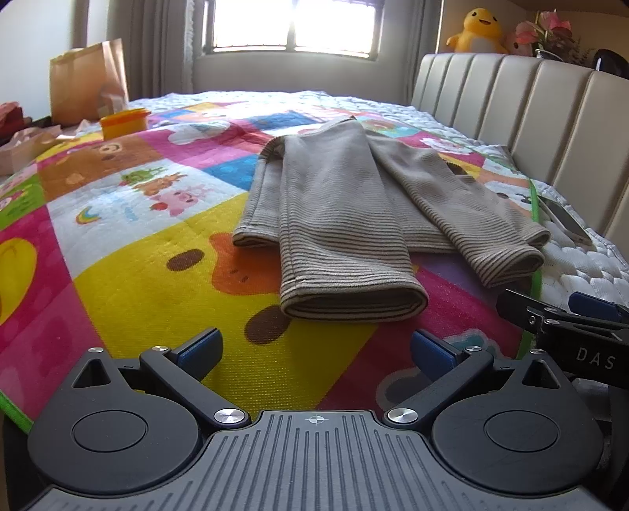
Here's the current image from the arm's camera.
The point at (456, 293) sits twenty centimetres from the camera.
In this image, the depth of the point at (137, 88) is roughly one hundred seventy-nine centimetres.
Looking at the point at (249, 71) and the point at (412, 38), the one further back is the point at (249, 71).
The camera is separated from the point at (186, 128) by forty-seven centimetres.
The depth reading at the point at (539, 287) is twenty-three centimetres.
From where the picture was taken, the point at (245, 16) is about one hundred seventy centimetres away.
